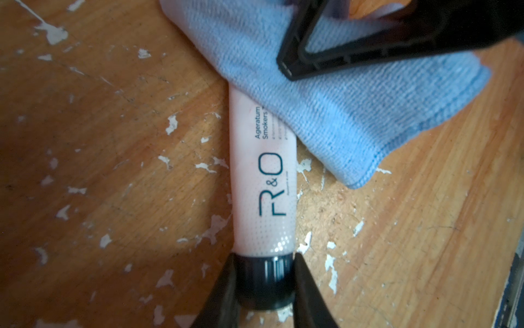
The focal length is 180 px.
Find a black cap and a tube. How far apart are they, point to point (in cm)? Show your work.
Black cap: at (264, 275), depth ≈ 7.9 cm
Tube: at (262, 140), depth ≈ 9.5 cm
Difference across the image ≈ 5.6 cm
Depth difference = 9.5 - 7.9 = 1.6 cm
Straight-line distance = √(difference across the image² + depth difference²) = √(5.6² + 1.6²) = 5.8 cm
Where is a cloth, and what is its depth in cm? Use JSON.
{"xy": [353, 113], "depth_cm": 9.8}
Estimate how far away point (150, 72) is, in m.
0.11
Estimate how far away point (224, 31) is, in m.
0.10
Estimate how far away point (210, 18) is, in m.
0.10
